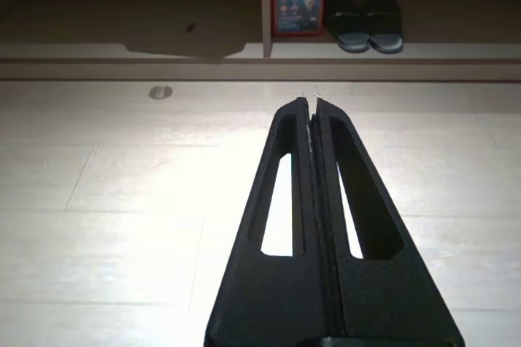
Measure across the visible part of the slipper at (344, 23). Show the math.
Physical size ≈ 11.2 cm
Endpoints: (326, 26), (366, 20)
Apparent size = sqrt((366 - 326)^2 + (26 - 20)^2) = 40 px
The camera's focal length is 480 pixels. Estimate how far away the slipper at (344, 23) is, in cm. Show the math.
Depth = focal length * physical size / apparent size = 480 * 11.2 / 40 = 134.4 cm
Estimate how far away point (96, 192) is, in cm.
99.0
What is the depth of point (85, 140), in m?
1.11
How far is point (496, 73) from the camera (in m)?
1.23
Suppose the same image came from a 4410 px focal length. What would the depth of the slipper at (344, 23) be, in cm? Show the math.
Depth = focal length * physical size / apparent size = 4410 * 11.2 / 40 = 1234.8 cm
